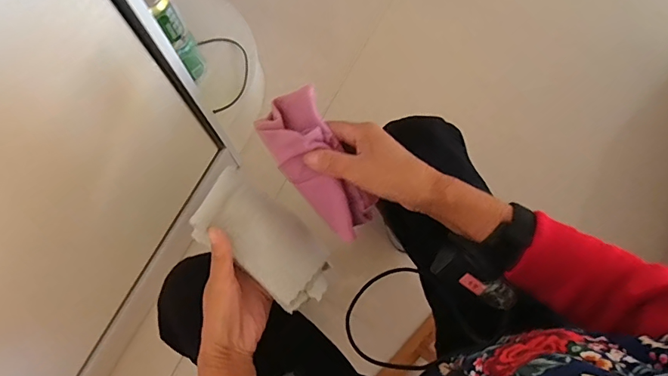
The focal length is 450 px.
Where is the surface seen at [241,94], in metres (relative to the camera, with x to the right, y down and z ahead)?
(-0.187, -0.190, 0.902)

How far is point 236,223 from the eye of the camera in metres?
0.433

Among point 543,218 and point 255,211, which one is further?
point 255,211

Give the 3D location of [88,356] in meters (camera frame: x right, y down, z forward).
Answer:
(-0.416, 0.285, 0.753)

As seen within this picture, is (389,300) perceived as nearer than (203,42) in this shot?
No

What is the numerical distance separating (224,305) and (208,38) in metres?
0.657

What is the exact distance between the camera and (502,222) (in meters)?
0.385

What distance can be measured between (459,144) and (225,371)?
13.91 inches

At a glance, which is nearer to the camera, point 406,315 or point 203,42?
point 203,42

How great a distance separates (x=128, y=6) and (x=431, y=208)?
374mm

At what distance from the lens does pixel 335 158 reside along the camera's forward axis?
404mm

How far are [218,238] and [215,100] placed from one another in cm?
52.2

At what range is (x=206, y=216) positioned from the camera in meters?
0.426

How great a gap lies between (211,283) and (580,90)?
1.339 meters

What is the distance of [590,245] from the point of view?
0.378 m

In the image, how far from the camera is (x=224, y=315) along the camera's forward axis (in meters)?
0.416

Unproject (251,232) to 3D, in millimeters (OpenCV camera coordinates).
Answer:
(-81, 43, 436)

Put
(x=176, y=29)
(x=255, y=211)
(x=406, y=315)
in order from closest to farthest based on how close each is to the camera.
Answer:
(x=255, y=211), (x=176, y=29), (x=406, y=315)

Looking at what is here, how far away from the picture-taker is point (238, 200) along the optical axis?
43.7cm

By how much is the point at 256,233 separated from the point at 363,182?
0.121 metres

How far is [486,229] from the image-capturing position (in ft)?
1.274

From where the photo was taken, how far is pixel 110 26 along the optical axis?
46.0 centimetres

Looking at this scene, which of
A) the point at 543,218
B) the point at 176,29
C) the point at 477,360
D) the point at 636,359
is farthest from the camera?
the point at 176,29
